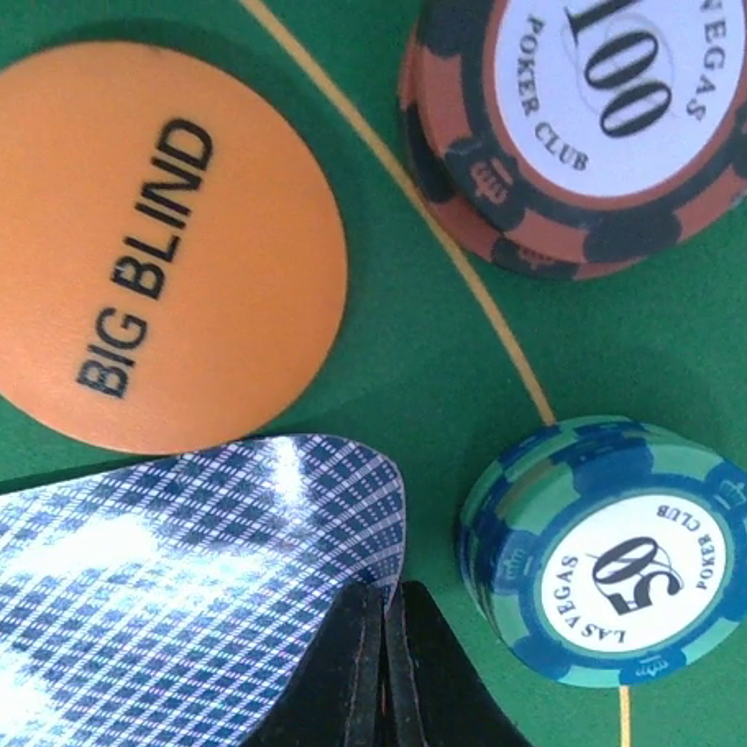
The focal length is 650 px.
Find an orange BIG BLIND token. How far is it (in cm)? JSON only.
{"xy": [135, 233], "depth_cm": 7.4}
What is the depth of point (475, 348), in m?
0.09
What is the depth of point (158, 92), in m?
0.07
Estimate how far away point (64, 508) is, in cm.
9.1
